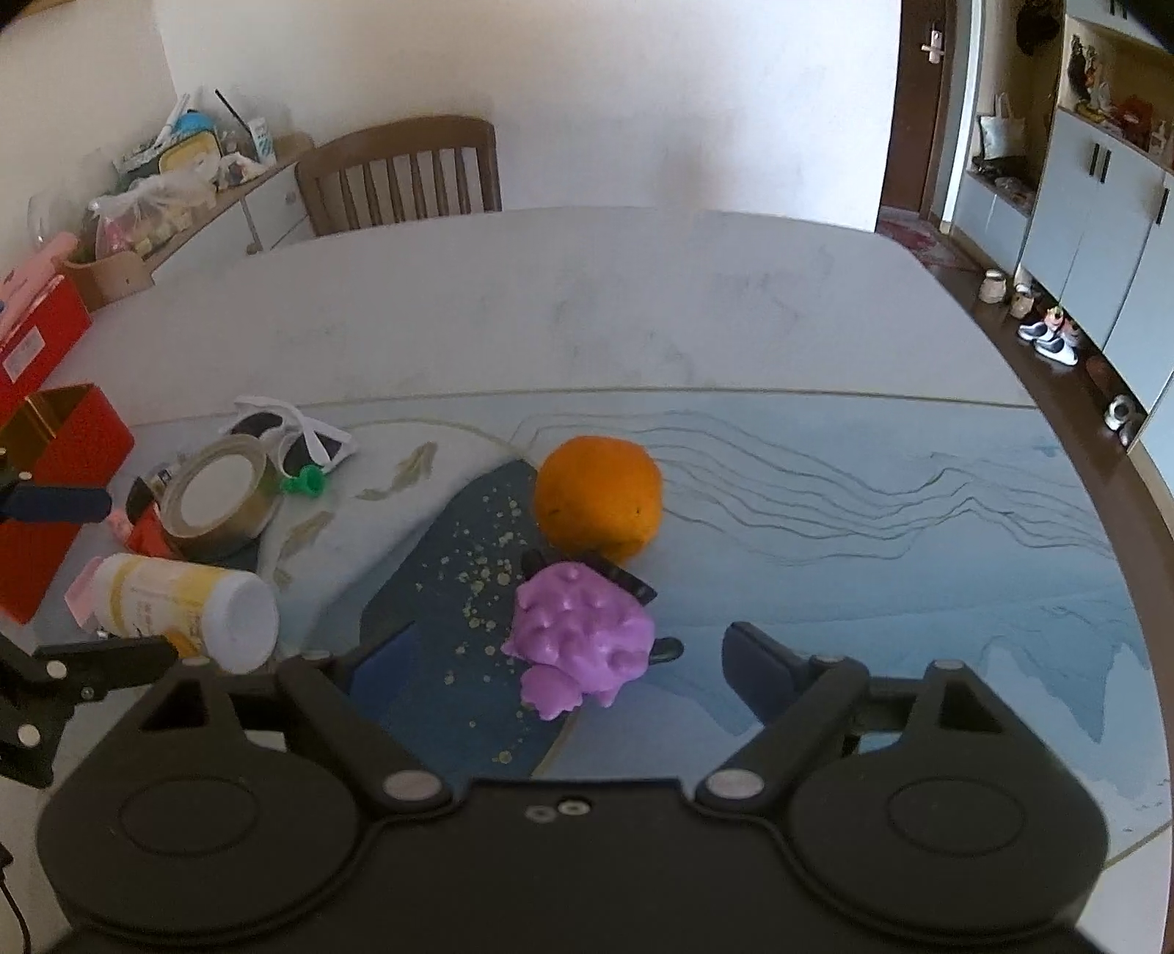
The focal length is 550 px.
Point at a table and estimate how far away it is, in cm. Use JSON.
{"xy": [588, 294], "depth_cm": 38.1}
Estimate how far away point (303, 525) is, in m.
0.265
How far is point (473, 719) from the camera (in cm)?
19.6
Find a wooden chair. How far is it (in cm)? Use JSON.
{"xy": [404, 177], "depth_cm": 97.7}
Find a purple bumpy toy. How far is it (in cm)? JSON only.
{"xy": [580, 632], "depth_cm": 16.9}
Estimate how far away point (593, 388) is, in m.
0.312
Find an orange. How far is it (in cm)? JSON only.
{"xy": [599, 496], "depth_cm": 20.1}
